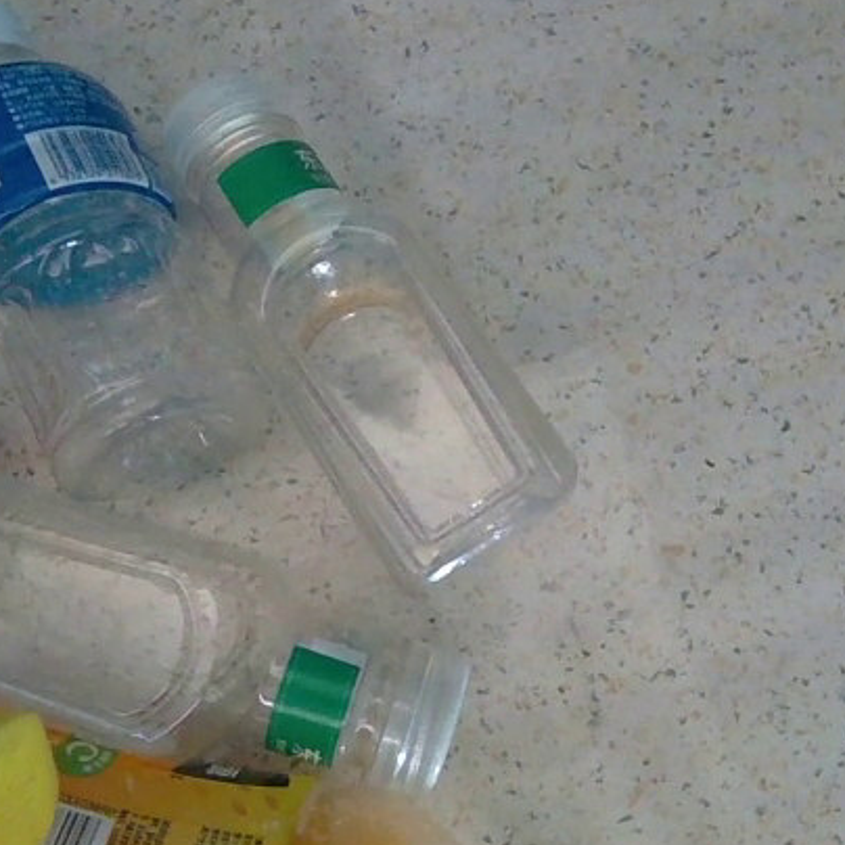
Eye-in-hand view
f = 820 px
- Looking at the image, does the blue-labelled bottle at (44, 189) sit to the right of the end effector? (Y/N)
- N.
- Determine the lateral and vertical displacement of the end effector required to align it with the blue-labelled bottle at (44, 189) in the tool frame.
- Left: 11.0 cm, up: 3.7 cm.
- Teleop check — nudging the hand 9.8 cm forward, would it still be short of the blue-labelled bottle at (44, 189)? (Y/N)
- Y.
